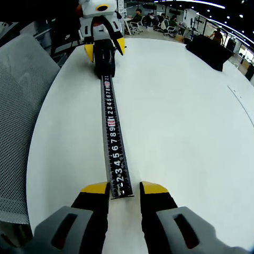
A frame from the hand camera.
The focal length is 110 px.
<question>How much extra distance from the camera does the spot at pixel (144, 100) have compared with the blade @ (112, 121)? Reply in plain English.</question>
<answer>It's 3.6cm deeper.</answer>
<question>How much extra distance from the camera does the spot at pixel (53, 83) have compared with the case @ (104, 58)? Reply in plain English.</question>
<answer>It's 4.4cm deeper.</answer>
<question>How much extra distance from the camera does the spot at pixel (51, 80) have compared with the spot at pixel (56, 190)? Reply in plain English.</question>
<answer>It's 14.8cm deeper.</answer>
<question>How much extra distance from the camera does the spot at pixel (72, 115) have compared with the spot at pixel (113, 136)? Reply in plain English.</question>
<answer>It's 2.9cm deeper.</answer>
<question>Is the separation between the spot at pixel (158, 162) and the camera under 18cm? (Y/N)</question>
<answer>Y.</answer>
